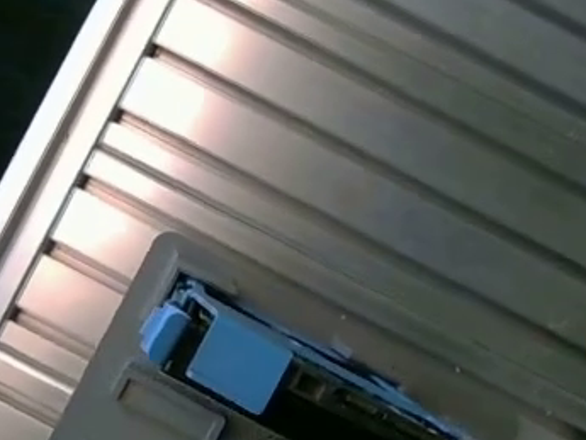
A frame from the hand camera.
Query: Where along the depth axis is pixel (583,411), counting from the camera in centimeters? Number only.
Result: 38.4
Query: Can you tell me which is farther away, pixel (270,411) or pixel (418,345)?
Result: pixel (418,345)
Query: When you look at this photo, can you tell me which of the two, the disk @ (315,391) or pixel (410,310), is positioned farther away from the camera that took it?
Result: pixel (410,310)
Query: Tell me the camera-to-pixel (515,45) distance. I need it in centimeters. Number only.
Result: 37.9
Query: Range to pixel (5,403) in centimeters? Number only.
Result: 33.8
